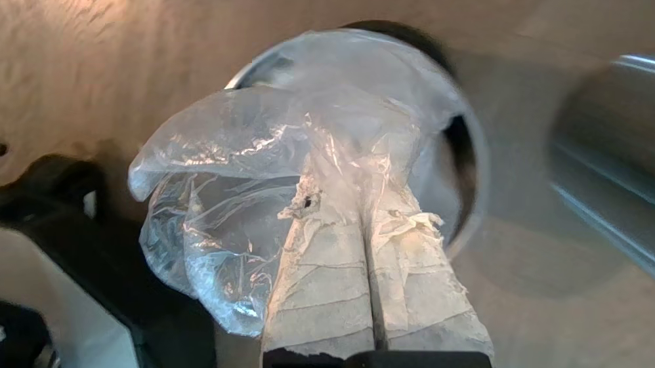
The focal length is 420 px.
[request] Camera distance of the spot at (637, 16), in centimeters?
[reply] Maybe 49.5 cm.
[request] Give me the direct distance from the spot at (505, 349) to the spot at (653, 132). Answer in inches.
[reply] 16.6 in
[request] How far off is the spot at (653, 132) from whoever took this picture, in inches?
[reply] About 14.9 in from the camera.
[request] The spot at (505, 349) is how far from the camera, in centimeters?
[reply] 67.0 cm.
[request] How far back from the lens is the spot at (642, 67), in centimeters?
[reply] About 45.6 cm from the camera.
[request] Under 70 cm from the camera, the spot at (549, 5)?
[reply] yes
